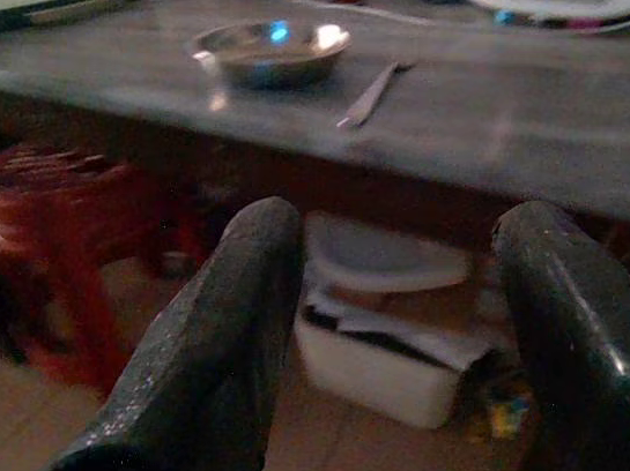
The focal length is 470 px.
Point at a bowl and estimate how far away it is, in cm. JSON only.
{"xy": [287, 42], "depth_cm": 44.1}
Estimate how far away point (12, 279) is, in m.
0.836
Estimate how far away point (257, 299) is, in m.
0.066
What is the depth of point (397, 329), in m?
0.741
